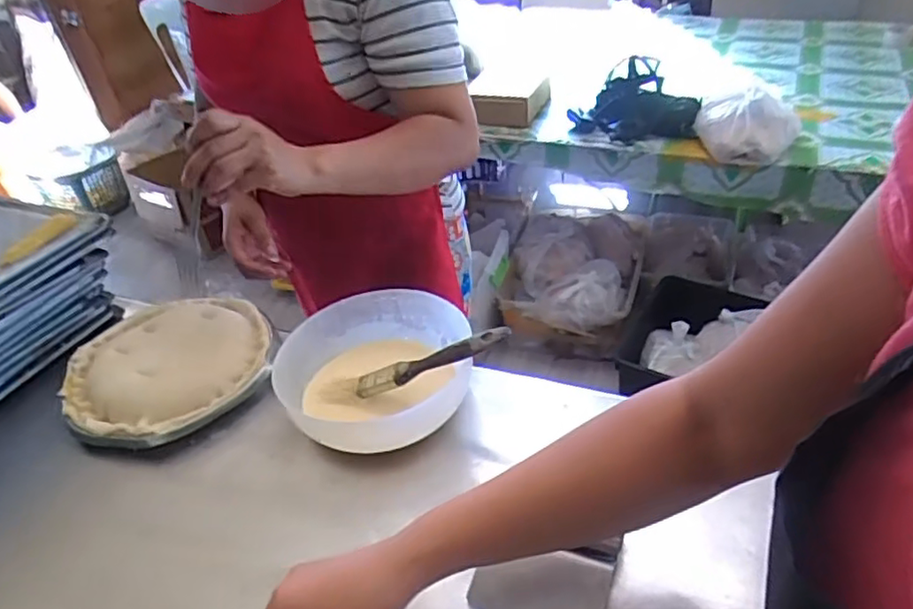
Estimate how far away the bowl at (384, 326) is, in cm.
60.9
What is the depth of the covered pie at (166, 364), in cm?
65.4
